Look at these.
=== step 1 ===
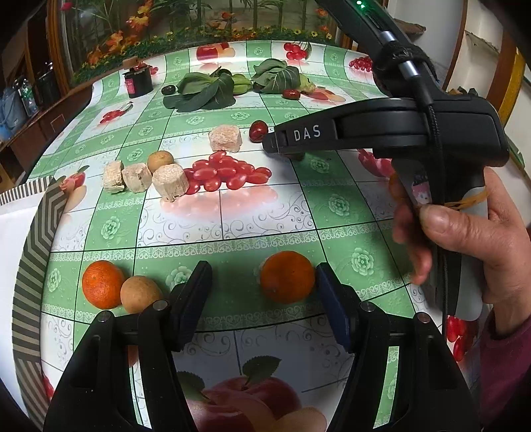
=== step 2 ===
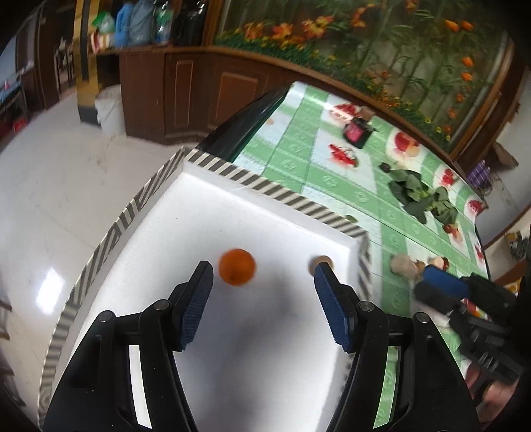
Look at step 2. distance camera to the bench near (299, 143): 345 millimetres
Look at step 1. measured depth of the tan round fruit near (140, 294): 91 millimetres
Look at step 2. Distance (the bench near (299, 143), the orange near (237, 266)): 268 millimetres
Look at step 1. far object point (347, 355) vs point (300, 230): point (300, 230)
